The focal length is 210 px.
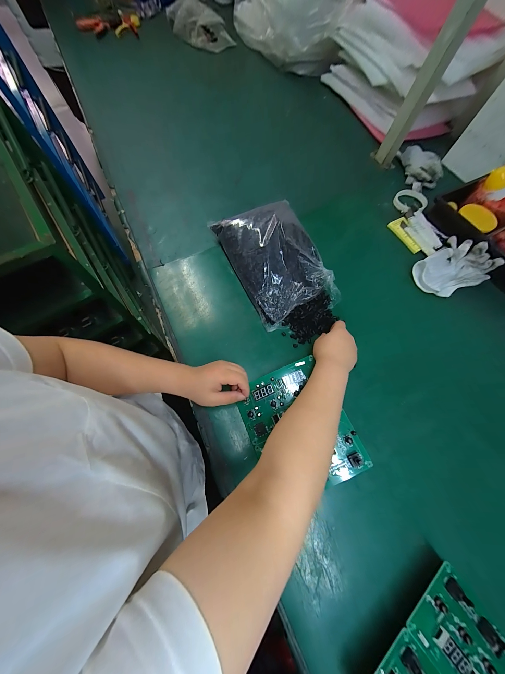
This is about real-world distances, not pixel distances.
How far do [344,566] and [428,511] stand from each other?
0.166 m

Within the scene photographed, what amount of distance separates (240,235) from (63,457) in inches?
18.29

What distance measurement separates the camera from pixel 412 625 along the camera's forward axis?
0.278 m

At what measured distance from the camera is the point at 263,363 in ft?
1.387

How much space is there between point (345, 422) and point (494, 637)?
304mm

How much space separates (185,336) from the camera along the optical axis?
17.28 inches

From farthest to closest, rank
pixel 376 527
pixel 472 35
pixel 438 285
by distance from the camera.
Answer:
pixel 472 35 > pixel 438 285 > pixel 376 527

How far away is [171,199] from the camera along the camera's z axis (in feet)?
5.539

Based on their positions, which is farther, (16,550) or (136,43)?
(136,43)

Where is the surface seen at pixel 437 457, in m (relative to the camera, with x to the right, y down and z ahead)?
(0.333, 0.217, 0.386)

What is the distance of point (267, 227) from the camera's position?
466 mm

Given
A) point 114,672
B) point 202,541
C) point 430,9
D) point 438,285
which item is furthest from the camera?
point 430,9

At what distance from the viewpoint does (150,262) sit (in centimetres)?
51.6

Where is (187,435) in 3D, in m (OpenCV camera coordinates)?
(-0.130, 0.198, 0.429)

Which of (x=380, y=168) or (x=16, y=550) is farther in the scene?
(x=380, y=168)

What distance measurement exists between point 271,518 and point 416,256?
25.98 inches

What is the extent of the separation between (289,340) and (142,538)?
0.358m

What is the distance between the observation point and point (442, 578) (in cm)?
29.6

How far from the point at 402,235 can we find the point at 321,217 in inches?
10.02

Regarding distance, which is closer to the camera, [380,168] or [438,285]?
[438,285]

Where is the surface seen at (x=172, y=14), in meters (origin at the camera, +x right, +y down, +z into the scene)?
(-0.355, -1.421, 0.944)

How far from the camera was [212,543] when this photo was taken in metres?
0.175

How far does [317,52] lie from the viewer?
0.823 meters
